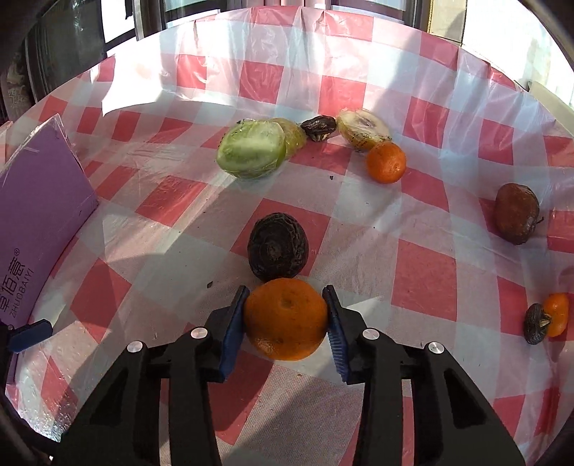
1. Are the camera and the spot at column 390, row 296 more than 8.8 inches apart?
no
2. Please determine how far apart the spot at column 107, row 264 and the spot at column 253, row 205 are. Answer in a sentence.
I get 5.4 inches.
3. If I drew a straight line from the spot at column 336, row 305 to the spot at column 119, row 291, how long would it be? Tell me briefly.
Just about 6.0 inches.
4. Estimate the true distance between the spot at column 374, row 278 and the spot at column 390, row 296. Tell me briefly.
0.7 inches
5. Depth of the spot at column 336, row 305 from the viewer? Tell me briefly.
Around 3.9 inches.
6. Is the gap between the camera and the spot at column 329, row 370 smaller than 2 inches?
no
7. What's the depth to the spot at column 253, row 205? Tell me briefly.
6.9 inches from the camera.
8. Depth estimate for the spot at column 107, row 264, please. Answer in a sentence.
The depth is 5.5 inches.
